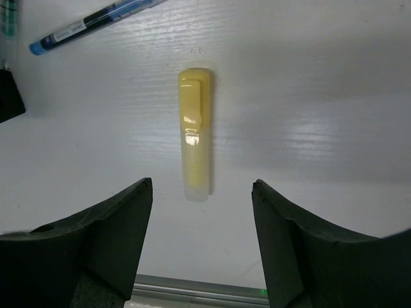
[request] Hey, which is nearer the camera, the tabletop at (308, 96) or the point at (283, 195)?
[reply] the tabletop at (308, 96)
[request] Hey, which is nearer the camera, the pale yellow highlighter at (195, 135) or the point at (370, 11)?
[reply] the point at (370, 11)
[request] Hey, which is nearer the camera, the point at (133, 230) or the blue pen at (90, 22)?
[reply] the point at (133, 230)
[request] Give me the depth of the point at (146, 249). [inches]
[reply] 12.1 inches
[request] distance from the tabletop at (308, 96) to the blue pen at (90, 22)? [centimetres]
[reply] 16.4 centimetres
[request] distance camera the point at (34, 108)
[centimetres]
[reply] 23.3 centimetres
